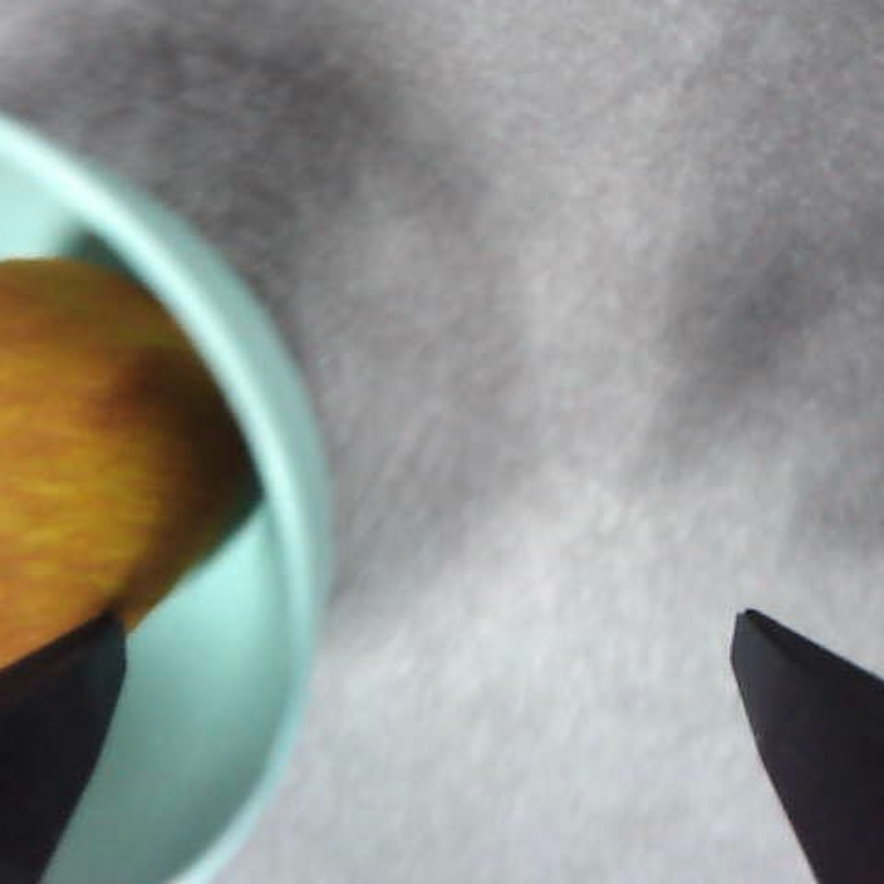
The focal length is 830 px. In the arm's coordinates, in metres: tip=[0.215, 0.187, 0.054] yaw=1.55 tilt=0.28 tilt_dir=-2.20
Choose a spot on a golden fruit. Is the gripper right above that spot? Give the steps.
Golden fruit: at (17, 461)
Going straight down, the gripper lands at: (468, 568)
Error right in the picture ≈ -0.052 m
Error up in the picture ≈ 0.029 m
Picture right, in the arm's axes = (cos(yaw), sin(yaw)) = (cos(1.55), sin(1.55)) = (0.021, 1.000)
Picture up, in the arm's axes = (-sin(yaw), cos(yaw)) = (-1.000, 0.021)
Move = error right × picture right + error up × picture up = -0.052 × (0.021, 1.000) + 0.029 × (-1.000, 0.021) = (-0.030, -0.051) m
Target = tip + move = (0.215, 0.187) + (-0.030, -0.051) = (0.185, 0.136) m
Length of the move = √((-0.030)² + (-0.051)²) = 0.059 m
Lined up (within 0.02 m)? 0.059 ≥ 0.02, so no
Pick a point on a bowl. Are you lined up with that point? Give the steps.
Bowl: at (295, 536)
Going straight down, the gripper lands at: (468, 568)
Error right in the picture ≈ -0.010 m
Error up in the picture ≈ 0.024 m
Picture right, in the arm's axes = (cos(yaw), sin(yaw)) = (cos(1.55), sin(1.55)) = (0.021, 1.000)
Picture up, in the arm's axes = (-sin(yaw), cos(yaw)) = (-1.000, 0.021)
Move = error right × picture right + error up × picture up = -0.010 × (0.021, 1.000) + 0.024 × (-1.000, 0.021) = (-0.024, -0.009) m
Target = tip + move = (0.215, 0.187) + (-0.024, -0.009) = (0.191, 0.178) m
Length of the move = √((-0.024)² + (-0.009)²) = 0.026 m
Lined up (within 0.02 m)? 0.026 ≥ 0.02, so no
